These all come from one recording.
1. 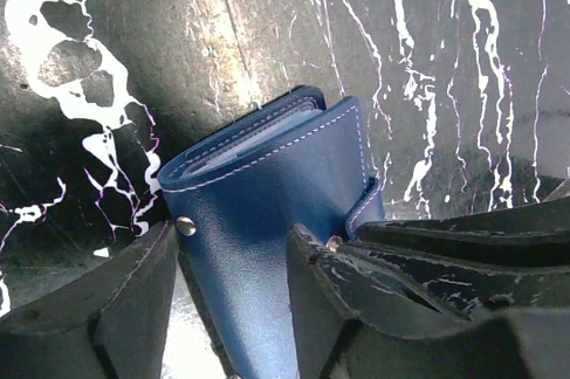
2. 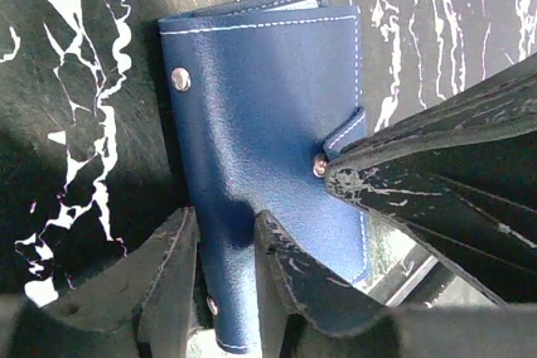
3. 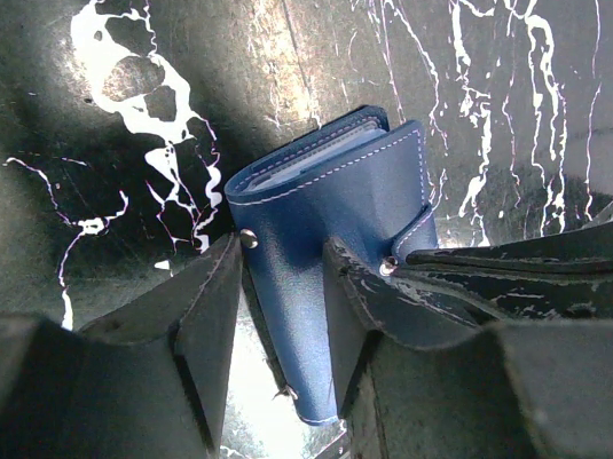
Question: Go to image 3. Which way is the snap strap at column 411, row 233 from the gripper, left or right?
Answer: right

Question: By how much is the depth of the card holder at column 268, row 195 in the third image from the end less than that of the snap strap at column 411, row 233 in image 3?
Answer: 0.023 metres

